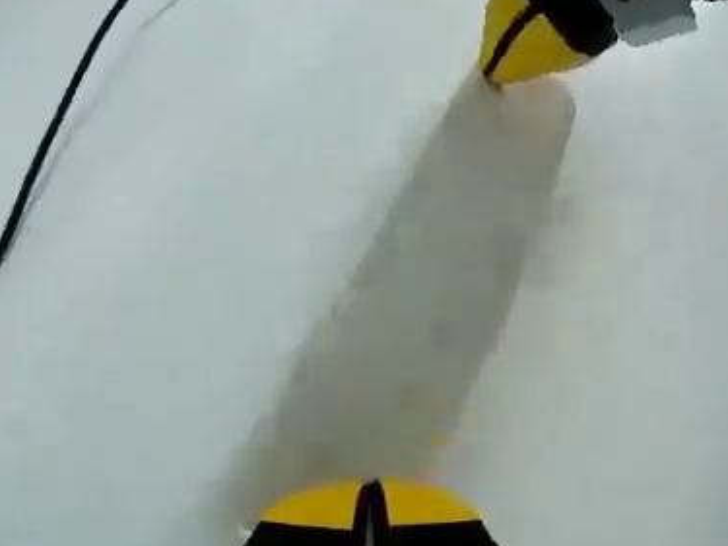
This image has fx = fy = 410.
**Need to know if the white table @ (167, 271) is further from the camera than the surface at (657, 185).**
No

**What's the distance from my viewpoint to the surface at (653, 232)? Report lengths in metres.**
From the lens, the surface at (653, 232) is about 0.180 m away.

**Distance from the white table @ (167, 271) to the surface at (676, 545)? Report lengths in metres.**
Measured in 3D, the distance from the surface at (676, 545) to the white table @ (167, 271) is 0.281 m.

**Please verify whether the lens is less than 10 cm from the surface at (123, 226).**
No

